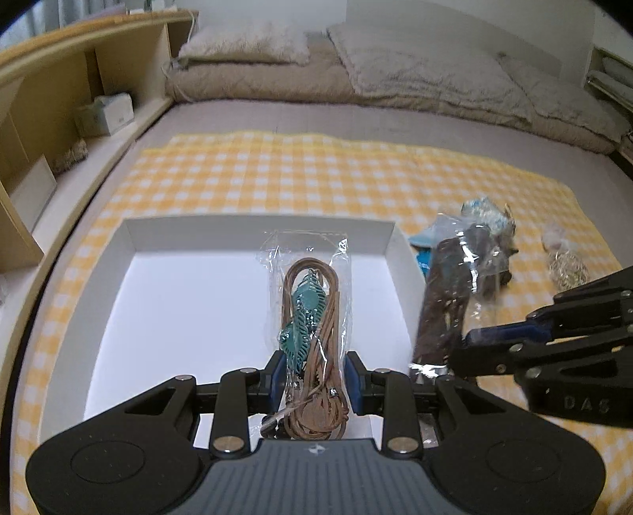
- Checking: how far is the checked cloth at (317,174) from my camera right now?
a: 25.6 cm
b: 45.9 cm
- b
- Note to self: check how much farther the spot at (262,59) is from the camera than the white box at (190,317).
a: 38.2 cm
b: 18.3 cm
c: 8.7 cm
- a
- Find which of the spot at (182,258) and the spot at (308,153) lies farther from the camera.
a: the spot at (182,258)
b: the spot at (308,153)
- b
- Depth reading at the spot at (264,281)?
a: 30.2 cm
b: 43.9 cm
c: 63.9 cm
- a
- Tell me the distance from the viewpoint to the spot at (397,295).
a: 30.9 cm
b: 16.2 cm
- a
